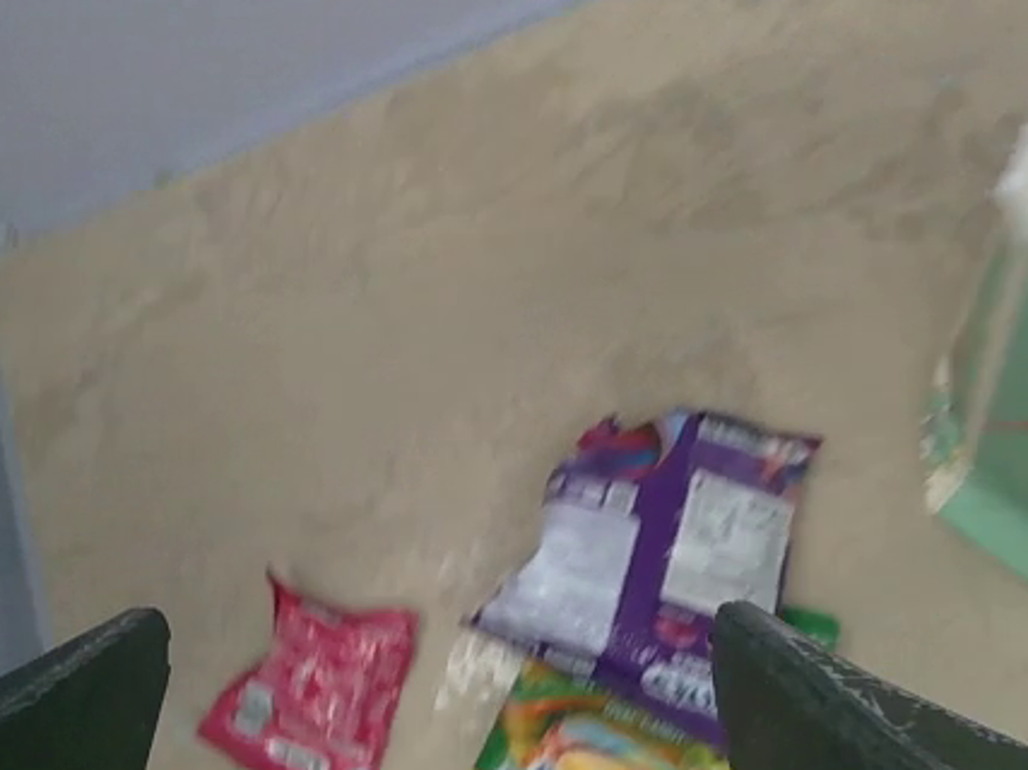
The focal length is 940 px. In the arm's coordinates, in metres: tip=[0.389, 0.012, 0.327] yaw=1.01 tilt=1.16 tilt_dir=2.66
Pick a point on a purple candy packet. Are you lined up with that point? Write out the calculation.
Purple candy packet: pixel (665, 525)
Going straight down, the gripper lands at: (573, 720)
Gap right in the image ≈ 0.044 m
Gap up in the image ≈ 0.082 m
Image right, in the arm's axes = (cos(yaw), sin(yaw)) = (cos(1.01), sin(1.01)) = (0.532, 0.847)
Image up, in the arm's axes = (-sin(yaw), cos(yaw)) = (-0.847, 0.532)
Move = gap right · image right + gap up · image up = 0.044 · (0.532, 0.847) + 0.082 · (-0.847, 0.532) = (-0.046, 0.081) m
Goal = tip + move = (0.389, 0.012) + (-0.046, 0.081) = (0.343, 0.093) m
Length of the move = √((-0.046)² + 0.081²) = 0.093 m
Lined up (within 0.02 m)? 0.093 ≥ 0.02, so no
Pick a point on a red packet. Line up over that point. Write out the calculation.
Red packet: pixel (302, 718)
Going straight down, the gripper lands at: (573, 720)
Gap right in the image ≈ -0.134 m
Gap up in the image ≈ 0.004 m
Image right, in the arm's axes = (cos(yaw), sin(yaw)) = (cos(1.01), sin(1.01)) = (0.532, 0.847)
Image up, in the arm's axes = (-sin(yaw), cos(yaw)) = (-0.847, 0.532)
Move = gap right · image right + gap up · image up = -0.134 · (0.532, 0.847) + 0.004 · (-0.847, 0.532) = (-0.075, -0.111) m
Goal = tip + move = (0.389, 0.012) + (-0.075, -0.111) = (0.314, -0.099) m
Length of the move = √((-0.075)² + (-0.111)²) = 0.134 m
Lined up before moving (within 0.02 m)? 0.134 ≥ 0.02, so no
